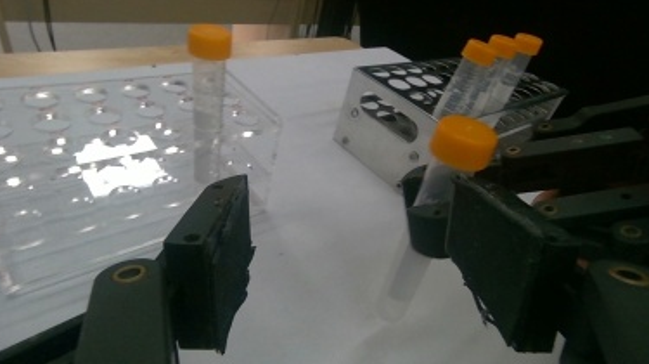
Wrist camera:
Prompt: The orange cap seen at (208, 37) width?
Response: 0.8 inches

